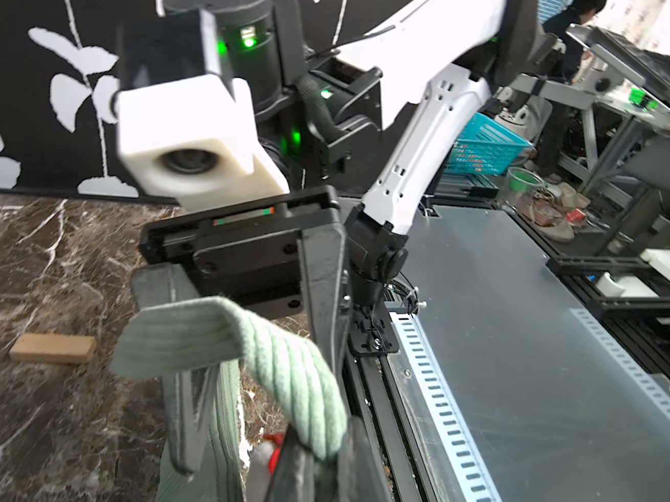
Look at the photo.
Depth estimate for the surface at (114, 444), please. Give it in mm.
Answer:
338 mm.
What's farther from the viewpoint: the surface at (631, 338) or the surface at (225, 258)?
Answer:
The surface at (631, 338).
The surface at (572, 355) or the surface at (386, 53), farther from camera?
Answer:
The surface at (572, 355).
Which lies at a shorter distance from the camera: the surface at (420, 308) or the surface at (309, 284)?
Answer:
The surface at (309, 284).
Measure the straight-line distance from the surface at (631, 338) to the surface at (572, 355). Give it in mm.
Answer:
165 mm.
